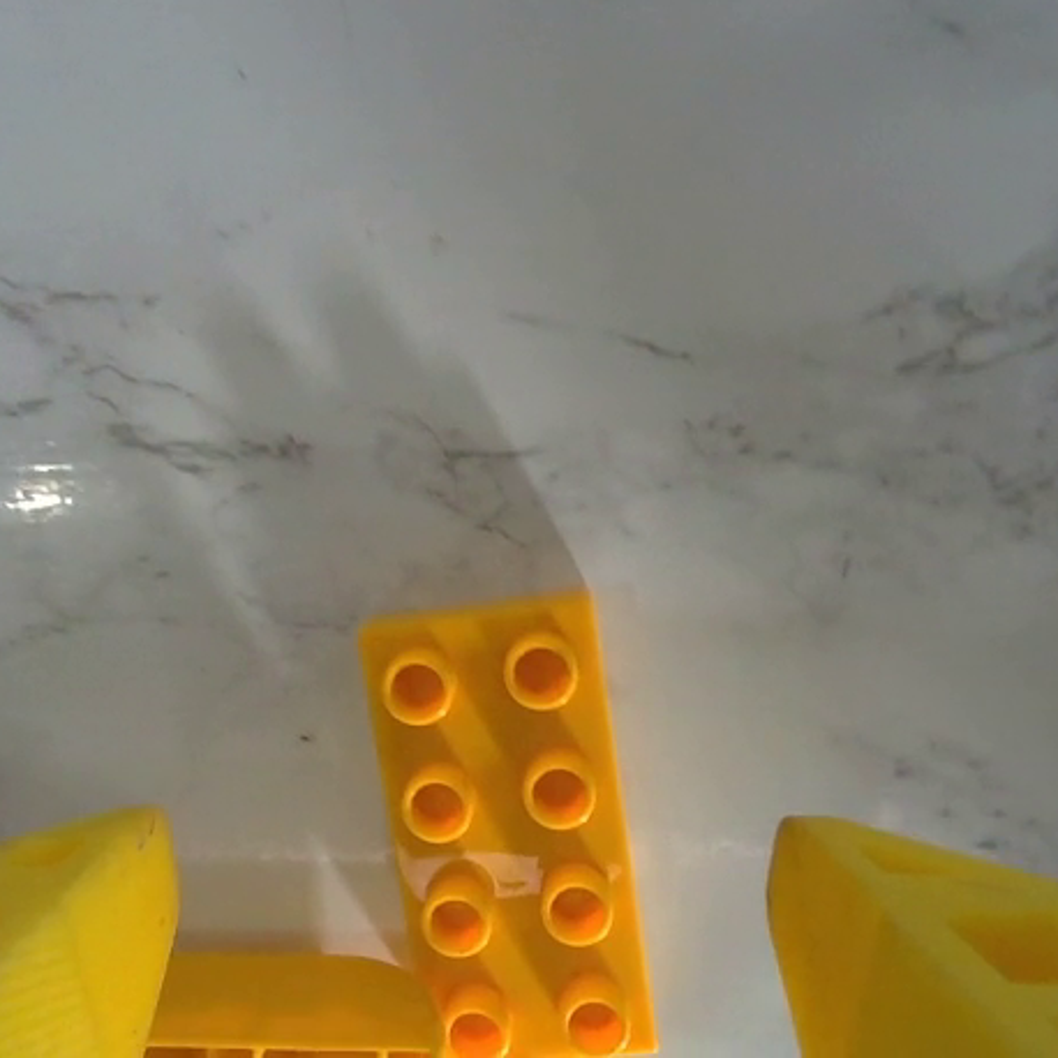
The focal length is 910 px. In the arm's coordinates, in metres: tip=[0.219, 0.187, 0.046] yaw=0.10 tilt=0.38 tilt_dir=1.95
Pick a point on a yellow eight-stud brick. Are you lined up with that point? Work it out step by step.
Yellow eight-stud brick: at (504, 839)
Spot straight below the gripper: (496, 778)
Error right in the image ≈ 0.001 m
Error up in the image ≈ -0.008 m
Image right, in the arm's axes = (cos(yaw), sin(yaw)) = (cos(0.10), sin(0.10)) = (0.995, 0.100)
Image up, in the arm's axes = (-sin(yaw), cos(yaw)) = (-0.100, 0.995)
Move = error right * image right + error up * image up = 0.001 * (0.995, 0.100) + (-0.008) * (-0.100, 0.995) = (0.002, -0.008) m
Goal = tip + move = (0.219, 0.187) + (0.002, -0.008) = (0.221, 0.179) m
Distance to move = sqrt(0.002^2 + (-0.008)^2) = 0.008 m
Lined up (within 0.02 m)? 0.008 < 0.02, so yes
